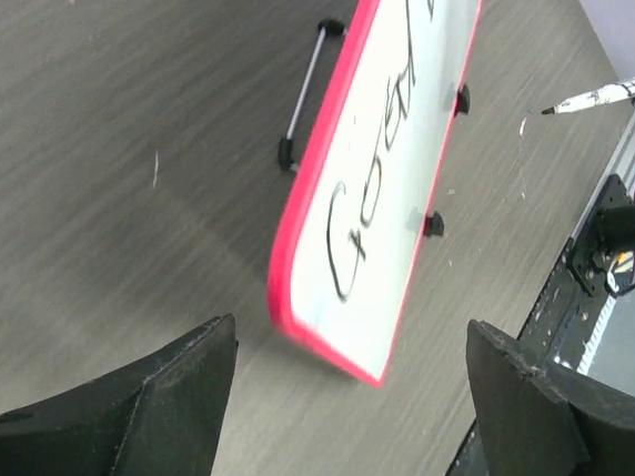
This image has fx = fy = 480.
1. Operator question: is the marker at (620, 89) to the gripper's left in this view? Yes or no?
No.
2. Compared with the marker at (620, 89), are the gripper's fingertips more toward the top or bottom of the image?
Bottom.
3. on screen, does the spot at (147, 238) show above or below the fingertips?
Above.
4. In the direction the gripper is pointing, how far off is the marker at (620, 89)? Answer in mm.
164
